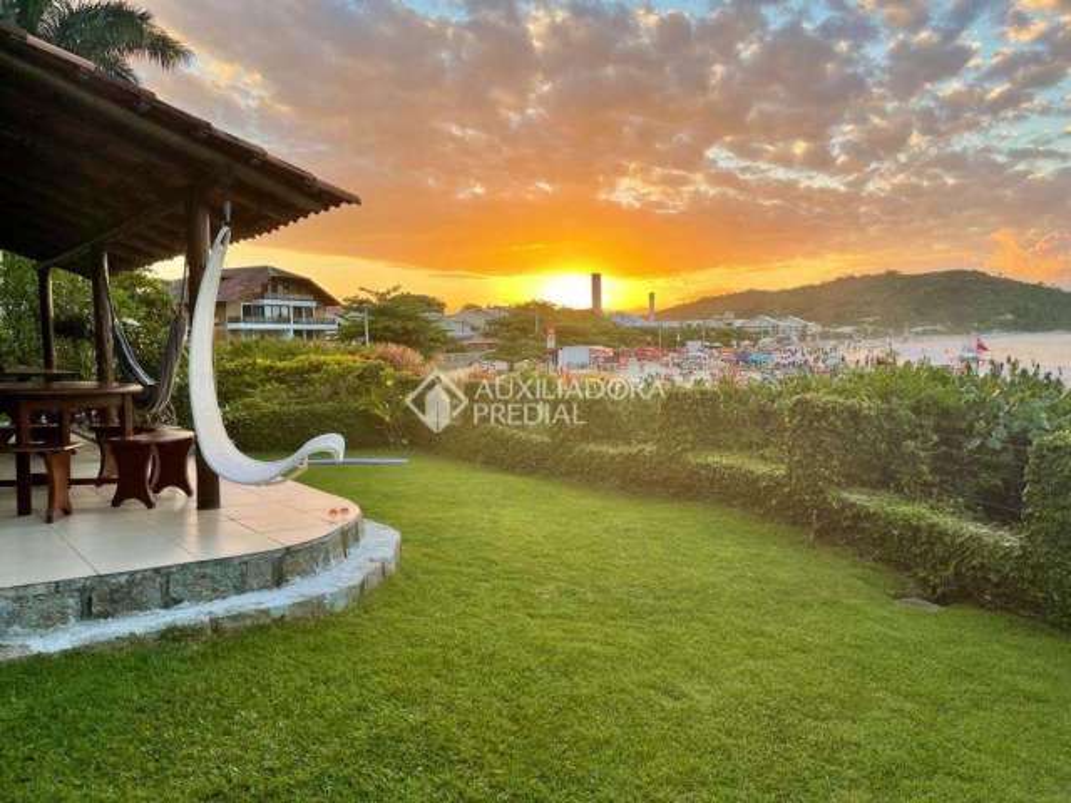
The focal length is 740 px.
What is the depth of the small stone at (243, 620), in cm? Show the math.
Edge pixels: (210, 626), (269, 615)
True size: about 32.7 cm
Size in the image = sqrt((269 - 210)^2 + (626 - 615)^2) = 60 px
Depth = focal length * true size / size in the image = 740 * 32.7 / 60 = 403.3 cm
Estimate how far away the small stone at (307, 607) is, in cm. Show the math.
Edge pixels: (288, 612), (325, 607)
True size: about 21.8 cm
Size in the image = sqrt((325 - 288)^2 + (612 - 607)^2) = 37 px
Depth = focal length * true size / size in the image = 740 * 21.8 / 37 = 436.0 cm
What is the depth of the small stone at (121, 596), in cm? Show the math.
Edge pixels: (89, 598), (163, 588)
True size: about 39.2 cm
Size in the image = sqrt((163 - 89)^2 + (598 - 588)^2) = 75 px
Depth = focal length * true size / size in the image = 740 * 39.2 / 75 = 386.8 cm
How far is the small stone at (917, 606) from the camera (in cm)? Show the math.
Edge pixels: (897, 599), (942, 610)
True size: about 32.8 cm
Size in the image = sqrt((942 - 897)^2 + (610 - 599)^2) = 46 px
Depth = focal length * true size / size in the image = 740 * 32.8 / 46 = 527.7 cm
